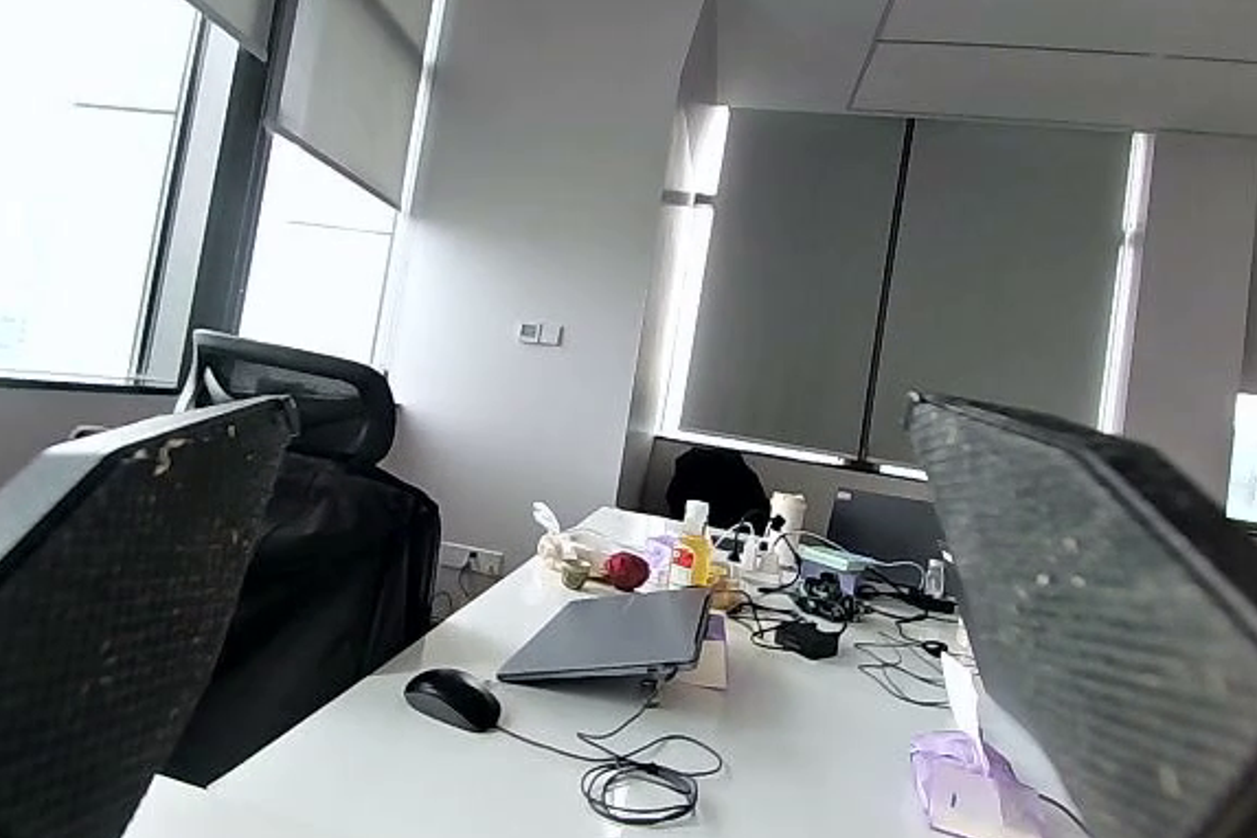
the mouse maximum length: 10.2 cm
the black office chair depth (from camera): 75.7 cm
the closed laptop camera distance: 85.4 cm
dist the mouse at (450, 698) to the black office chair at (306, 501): 27.0 cm
